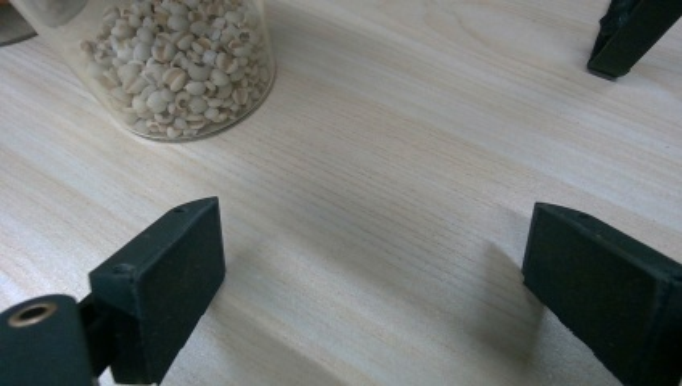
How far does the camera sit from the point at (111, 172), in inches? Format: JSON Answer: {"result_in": 4.6}
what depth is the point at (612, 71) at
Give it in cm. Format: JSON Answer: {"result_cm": 13.3}
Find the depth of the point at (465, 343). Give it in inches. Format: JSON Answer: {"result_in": 3.6}
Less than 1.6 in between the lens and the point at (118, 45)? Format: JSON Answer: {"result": false}
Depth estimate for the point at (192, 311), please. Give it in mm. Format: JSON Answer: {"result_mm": 71}
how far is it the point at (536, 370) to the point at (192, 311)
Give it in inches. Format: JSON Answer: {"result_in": 3.3}
